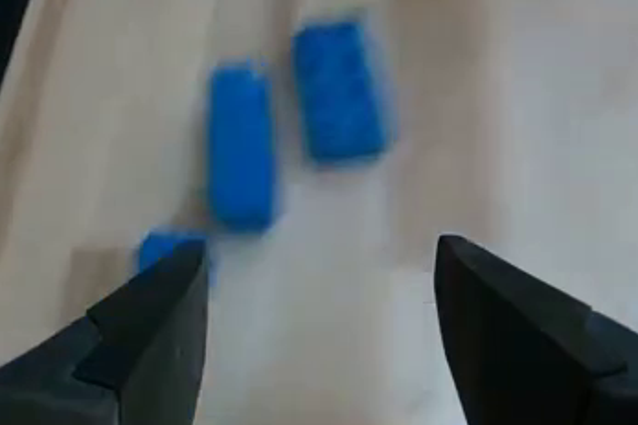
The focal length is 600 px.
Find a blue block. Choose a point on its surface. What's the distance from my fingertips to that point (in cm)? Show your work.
Where the fingertips would meet: at (317, 269), depth ≈ 10.9 cm
Blue block: at (239, 137), depth ≈ 23.0 cm
Forward = object depth - fingertip depth = 23.0 - 10.9 = 12.1 cm
Right of the fingertips ≈ -1.8 cm
Down from the fingertips ≈ -3.0 cm
Distance = √(forward² + right² + down²) = √(12.1² + (-1.8)² + (-3.0)²) = 12.6 cm
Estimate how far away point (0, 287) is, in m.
0.246
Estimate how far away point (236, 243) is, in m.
0.245
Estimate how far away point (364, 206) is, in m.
0.247
